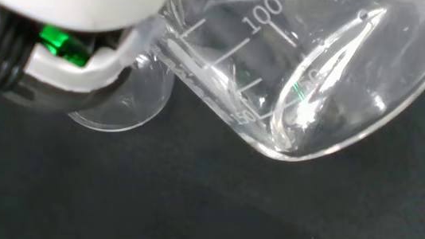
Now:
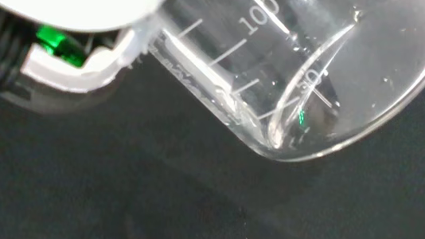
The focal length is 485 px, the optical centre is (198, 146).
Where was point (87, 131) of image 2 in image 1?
[142, 169]
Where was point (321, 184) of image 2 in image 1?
[407, 205]
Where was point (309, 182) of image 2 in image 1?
[392, 204]
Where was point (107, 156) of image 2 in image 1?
[162, 192]
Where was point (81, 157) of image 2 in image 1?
[137, 195]
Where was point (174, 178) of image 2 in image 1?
[235, 210]
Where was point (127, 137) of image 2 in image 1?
[182, 171]
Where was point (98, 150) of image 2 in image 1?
[153, 187]
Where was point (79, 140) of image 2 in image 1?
[134, 179]
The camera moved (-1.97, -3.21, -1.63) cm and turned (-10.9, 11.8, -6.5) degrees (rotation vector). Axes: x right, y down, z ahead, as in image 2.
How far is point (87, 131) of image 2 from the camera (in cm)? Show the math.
Same point in image 1: (142, 169)
Lens distortion: small
With the camera's turn undone = (142, 169) rotated by (10.9, -11.8, 6.5) degrees = (39, 62)
Parallax in y = 62 − 131 = -69 px
Pixels from centre = 62 − 146 = -84 px
Depth = (focal length × move down − pixels from centre × move ahead) / parallax = (485 × (-3.21) − (-84) × (-1.63)) / (-69) = (-1556.85 − 136.92) / (-69) = -1693.77 / (-69) = 24.5 cm
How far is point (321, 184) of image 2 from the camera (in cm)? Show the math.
Same point in image 1: (407, 205)
Lens distortion: small
With the camera's turn undone = (407, 205) rotated by (10.9, -11.8, 6.5) degrees = (293, 128)
Parallax in y = 128 − 184 = -56 px
Pixels from centre = 128 − 146 = -18 px
Depth = (focal length × move down − pixels from centre × move ahead) / parallax = (485 × (-3.21) − (-18) × (-1.63)) / (-56) = (-1556.85 − 29.34) / (-56) = -1586.19 / (-56) = 28.3 cm
